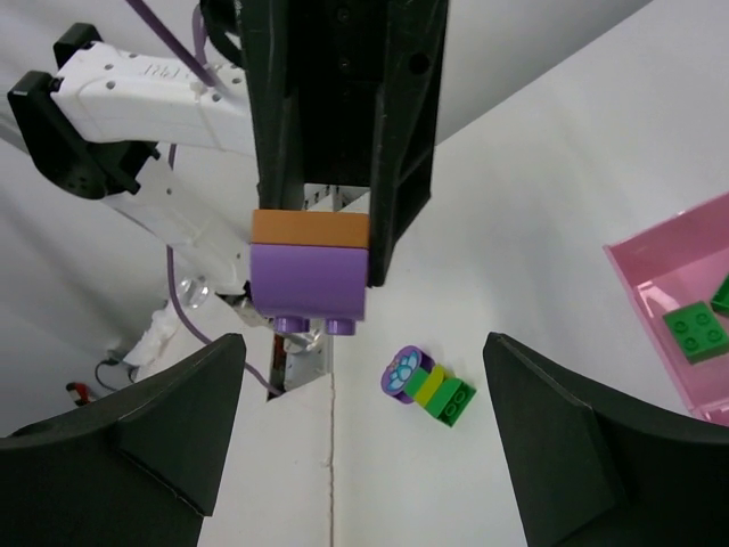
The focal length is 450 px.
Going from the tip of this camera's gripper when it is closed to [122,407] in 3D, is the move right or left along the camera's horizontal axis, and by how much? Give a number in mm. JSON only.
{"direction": "left", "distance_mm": 45}

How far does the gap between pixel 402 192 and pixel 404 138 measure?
1.54 inches

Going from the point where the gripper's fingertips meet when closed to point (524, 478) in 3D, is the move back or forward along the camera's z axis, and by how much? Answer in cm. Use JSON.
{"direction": "back", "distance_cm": 3.5}

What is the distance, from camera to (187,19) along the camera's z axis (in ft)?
2.25

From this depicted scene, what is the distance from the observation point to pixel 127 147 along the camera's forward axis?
41.2 centimetres

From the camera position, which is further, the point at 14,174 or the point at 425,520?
the point at 14,174

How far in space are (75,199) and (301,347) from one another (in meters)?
0.67

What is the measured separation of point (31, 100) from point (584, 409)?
41.5 cm

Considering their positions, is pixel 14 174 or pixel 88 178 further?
pixel 14 174

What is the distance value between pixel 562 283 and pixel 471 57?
46.0cm

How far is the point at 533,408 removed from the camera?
0.11 m

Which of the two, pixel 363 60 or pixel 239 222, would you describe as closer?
pixel 363 60

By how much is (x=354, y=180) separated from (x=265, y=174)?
0.07m

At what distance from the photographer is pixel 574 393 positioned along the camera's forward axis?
9.3cm

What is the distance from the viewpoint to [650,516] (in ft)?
0.21

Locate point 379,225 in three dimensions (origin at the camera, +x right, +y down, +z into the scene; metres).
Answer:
(0.002, -0.019, 0.155)

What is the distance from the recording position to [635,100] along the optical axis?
1.747 ft

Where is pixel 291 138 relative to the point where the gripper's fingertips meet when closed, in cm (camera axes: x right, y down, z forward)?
(-3.0, -7.7, 2.9)

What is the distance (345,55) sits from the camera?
0.19 m

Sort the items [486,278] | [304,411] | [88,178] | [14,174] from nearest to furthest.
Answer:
[88,178]
[486,278]
[304,411]
[14,174]

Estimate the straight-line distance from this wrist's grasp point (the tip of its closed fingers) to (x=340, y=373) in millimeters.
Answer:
482

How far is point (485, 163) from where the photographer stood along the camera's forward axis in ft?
2.13

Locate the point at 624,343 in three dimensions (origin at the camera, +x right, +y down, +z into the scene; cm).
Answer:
(22.6, 5.8, 39.9)

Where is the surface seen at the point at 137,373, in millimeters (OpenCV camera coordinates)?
(-555, 222, 1049)

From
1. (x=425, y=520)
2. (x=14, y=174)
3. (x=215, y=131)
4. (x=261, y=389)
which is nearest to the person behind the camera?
(x=215, y=131)

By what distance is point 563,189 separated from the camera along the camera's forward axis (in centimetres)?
53.3

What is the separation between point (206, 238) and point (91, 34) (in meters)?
0.22
